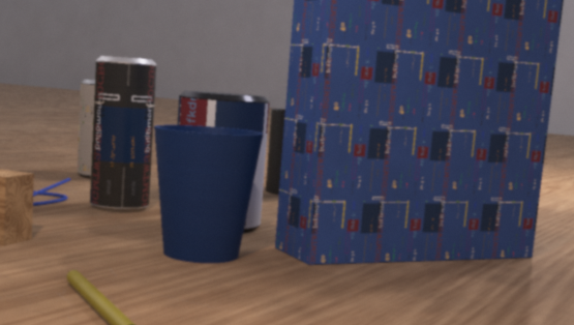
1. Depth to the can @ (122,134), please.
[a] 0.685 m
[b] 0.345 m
a
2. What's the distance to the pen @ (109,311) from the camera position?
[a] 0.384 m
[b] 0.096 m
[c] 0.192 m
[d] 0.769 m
a
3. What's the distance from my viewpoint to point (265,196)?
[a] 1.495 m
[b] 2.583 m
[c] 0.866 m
c
